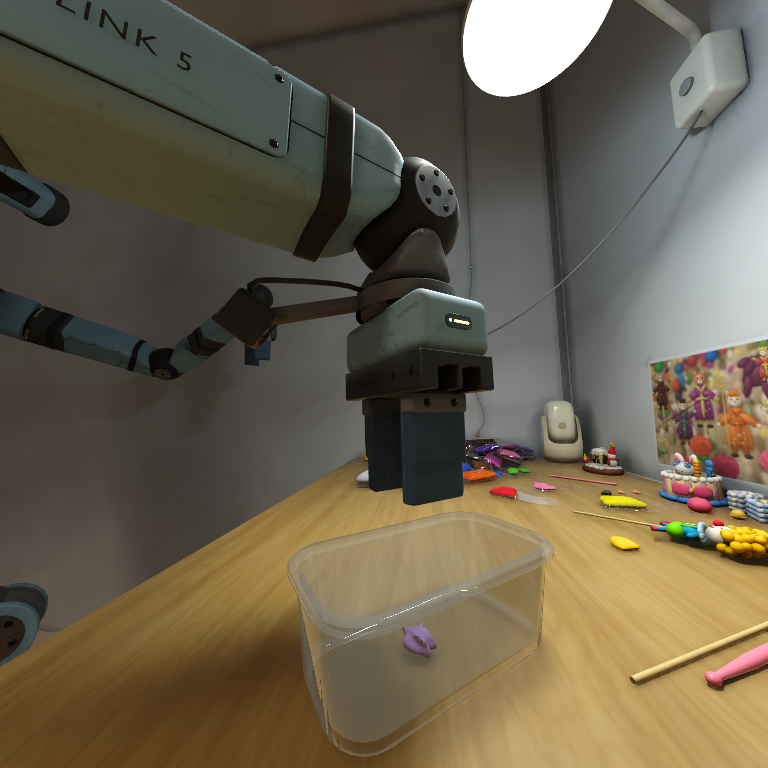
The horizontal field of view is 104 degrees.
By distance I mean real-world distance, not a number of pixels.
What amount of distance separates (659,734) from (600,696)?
0.023 m

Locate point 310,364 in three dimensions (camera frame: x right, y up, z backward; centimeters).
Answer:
(-27.6, 7.3, -111.9)

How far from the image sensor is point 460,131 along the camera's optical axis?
3.699ft

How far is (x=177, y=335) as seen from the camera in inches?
47.87

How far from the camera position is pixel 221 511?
1.111 meters

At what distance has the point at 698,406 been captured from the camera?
1.702 feet

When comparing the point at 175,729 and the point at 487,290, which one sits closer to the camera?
the point at 175,729

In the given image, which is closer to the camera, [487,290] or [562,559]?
[562,559]

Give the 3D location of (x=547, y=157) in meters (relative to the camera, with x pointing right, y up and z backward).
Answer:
(0.583, 0.808, -1.065)

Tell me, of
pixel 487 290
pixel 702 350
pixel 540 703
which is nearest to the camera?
pixel 540 703

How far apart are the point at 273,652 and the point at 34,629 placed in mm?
883

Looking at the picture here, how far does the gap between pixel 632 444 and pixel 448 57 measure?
1.528m

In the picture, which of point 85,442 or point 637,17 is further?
point 85,442

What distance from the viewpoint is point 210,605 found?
0.230 meters

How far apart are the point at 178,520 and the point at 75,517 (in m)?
0.464

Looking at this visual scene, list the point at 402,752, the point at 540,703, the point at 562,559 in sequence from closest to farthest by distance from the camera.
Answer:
the point at 402,752 < the point at 540,703 < the point at 562,559

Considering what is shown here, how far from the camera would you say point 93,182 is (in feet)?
0.459

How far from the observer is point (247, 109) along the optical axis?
0.429 ft

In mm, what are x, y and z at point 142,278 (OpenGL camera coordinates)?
(-1027, 449, -1269)

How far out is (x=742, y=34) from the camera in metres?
0.433

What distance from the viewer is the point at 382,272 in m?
0.183

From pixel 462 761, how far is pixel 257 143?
27.8 cm

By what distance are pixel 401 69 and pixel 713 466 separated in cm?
162.7
